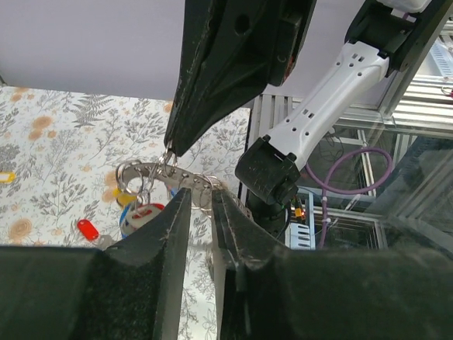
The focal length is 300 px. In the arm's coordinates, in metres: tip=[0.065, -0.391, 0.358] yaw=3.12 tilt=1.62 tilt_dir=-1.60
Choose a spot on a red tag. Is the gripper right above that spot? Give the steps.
Red tag: pixel (88, 230)
Spot straight below the gripper: below the picture
Gap right in the picture ≈ -0.200 m
Gap up in the picture ≈ 0.170 m
Picture right, in the arm's axes = (cos(yaw), sin(yaw)) = (cos(3.12), sin(3.12)) = (-1.000, 0.022)
Picture up, in the arm's axes = (-sin(yaw), cos(yaw)) = (-0.022, -1.000)
Move = gap right × picture right + gap up × picture up = -0.200 × (-1.000, 0.022) + 0.170 × (-0.022, -1.000) = (0.196, -0.174) m
Goal = tip + move = (0.065, -0.391) + (0.196, -0.174) = (0.261, -0.565) m
Distance to move = √(0.196² + (-0.174)²) = 0.262 m
Lined up (within 0.02 m)? 0.262 ≥ 0.02, so no
